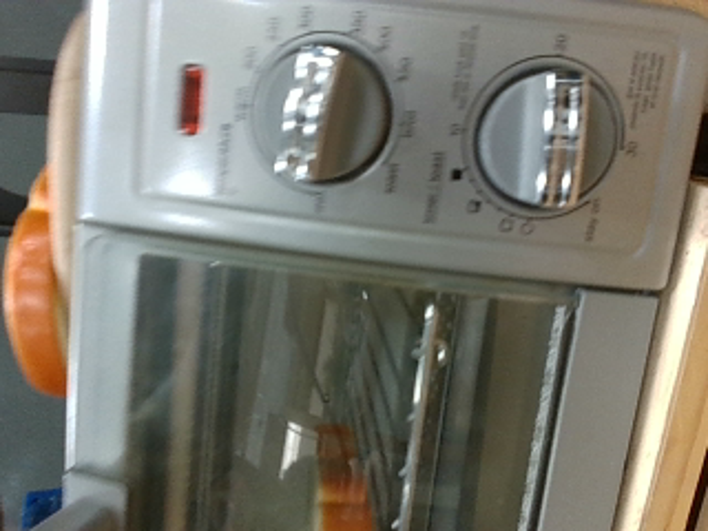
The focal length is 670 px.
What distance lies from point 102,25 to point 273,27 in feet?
0.17

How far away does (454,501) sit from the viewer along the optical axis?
216 mm

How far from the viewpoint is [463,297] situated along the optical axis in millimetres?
201

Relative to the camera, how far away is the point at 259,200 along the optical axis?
0.639 ft

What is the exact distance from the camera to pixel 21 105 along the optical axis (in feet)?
1.18

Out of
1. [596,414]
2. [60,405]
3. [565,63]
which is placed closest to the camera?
[565,63]

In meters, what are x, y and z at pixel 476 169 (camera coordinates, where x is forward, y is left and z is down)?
(0.188, -0.031, -0.026)

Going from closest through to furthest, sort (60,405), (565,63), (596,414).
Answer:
(565,63), (596,414), (60,405)

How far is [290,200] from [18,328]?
0.15 metres

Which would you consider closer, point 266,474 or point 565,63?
point 565,63

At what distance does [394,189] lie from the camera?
0.19 metres

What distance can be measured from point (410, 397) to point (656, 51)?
0.396ft

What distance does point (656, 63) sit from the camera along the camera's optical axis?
18.3 centimetres

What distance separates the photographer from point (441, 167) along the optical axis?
0.616ft

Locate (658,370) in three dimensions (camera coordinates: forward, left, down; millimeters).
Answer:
(196, -84, 31)

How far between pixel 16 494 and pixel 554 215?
0.65 metres

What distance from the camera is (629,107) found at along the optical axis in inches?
7.27

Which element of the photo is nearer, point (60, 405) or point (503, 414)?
point (503, 414)

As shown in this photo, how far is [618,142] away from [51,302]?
0.707 ft

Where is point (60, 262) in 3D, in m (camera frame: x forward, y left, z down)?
(0.262, 0.117, -0.001)

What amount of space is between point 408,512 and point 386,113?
126mm

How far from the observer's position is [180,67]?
19.1 centimetres

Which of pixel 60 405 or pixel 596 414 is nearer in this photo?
pixel 596 414
